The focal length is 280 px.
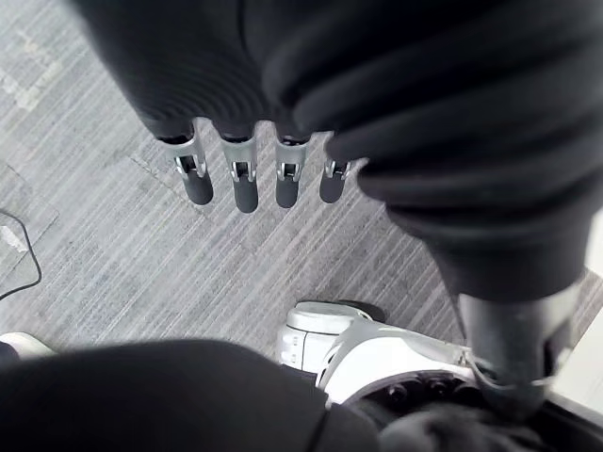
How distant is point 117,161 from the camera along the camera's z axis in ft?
2.036

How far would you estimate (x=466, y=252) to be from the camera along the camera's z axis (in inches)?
2.63

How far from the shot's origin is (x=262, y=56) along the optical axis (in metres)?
0.063

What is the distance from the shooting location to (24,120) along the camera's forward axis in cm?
65.0

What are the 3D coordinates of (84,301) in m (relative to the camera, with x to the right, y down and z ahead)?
(-0.459, 0.138, 0.579)

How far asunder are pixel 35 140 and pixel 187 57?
839 mm

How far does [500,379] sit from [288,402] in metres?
0.064

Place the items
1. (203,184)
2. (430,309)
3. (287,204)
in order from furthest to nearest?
(430,309) → (287,204) → (203,184)

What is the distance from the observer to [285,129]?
0.104 meters

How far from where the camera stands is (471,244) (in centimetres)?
6.5

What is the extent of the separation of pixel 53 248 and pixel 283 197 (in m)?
0.657

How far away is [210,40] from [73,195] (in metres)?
0.735

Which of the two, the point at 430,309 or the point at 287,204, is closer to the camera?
the point at 287,204

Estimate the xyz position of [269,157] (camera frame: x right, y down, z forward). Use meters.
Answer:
(-0.086, -0.162, 0.608)

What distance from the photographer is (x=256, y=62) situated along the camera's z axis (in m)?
0.066

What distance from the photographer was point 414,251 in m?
0.563

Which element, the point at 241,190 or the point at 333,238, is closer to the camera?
the point at 241,190

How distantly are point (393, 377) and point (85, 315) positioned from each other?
2.223 ft

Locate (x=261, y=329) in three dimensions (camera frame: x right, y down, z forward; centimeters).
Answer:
(-9.6, 18.6, 55.7)

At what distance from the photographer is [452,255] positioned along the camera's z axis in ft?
0.229

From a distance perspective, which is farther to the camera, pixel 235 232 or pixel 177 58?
pixel 235 232

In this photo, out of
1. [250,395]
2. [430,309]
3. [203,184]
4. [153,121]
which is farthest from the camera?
[430,309]

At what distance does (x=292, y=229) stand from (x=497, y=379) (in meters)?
0.506
